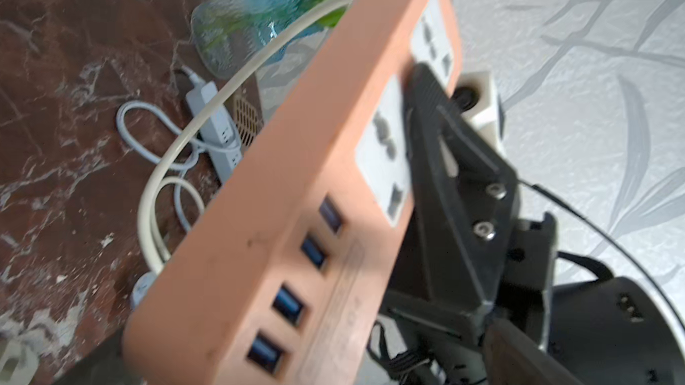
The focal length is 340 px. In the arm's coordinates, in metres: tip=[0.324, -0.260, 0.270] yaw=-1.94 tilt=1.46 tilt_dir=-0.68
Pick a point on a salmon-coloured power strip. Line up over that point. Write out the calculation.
Salmon-coloured power strip: at (247, 329)
Spot straight below the gripper: (314, 336)
Error right in the picture: about -0.036 m
Error up in the picture: about -0.009 m (measured parallel to the ground, though from here the point appears above the landing spot)
Picture right, in the arm's axes = (cos(yaw), sin(yaw)) = (cos(-1.94), sin(-1.94)) = (-0.361, -0.933)
Picture up, in the arm's axes = (-sin(yaw), cos(yaw)) = (0.933, -0.361)
Move = error right * picture right + error up * picture up = -0.036 * (-0.361, -0.933) + (-0.009) * (0.933, -0.361) = (0.005, 0.037) m
Goal = tip + move = (0.324, -0.260) + (0.005, 0.037) = (0.329, -0.223) m
Length of the move = sqrt(0.005^2 + 0.037^2) = 0.037 m
Lined up already (within 0.02 m)? 0.037 >= 0.02, so no
